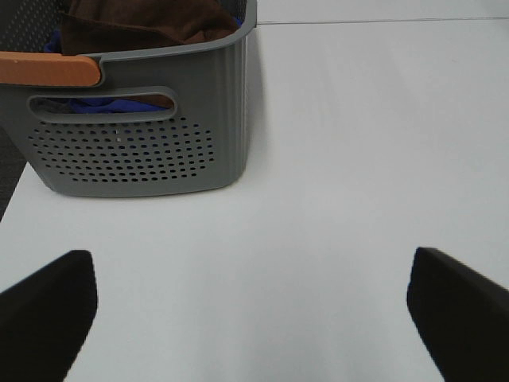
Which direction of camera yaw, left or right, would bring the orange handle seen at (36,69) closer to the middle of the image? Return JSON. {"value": "left"}
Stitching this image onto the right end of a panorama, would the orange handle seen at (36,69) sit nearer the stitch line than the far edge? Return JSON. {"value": "yes"}
